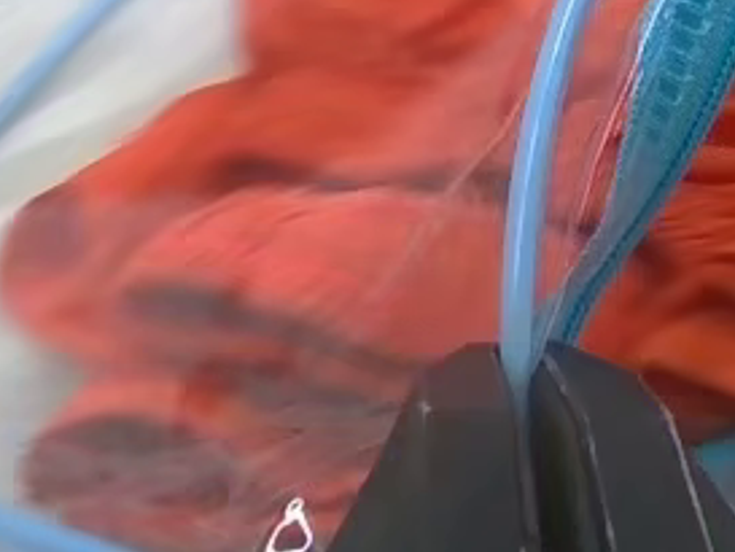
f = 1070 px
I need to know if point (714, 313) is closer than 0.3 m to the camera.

Yep

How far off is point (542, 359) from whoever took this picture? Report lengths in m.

0.087 m

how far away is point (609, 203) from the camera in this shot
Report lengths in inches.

4.0 in

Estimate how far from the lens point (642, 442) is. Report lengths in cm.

7.1 cm

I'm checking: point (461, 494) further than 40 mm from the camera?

Yep

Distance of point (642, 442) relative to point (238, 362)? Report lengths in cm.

9.0 cm

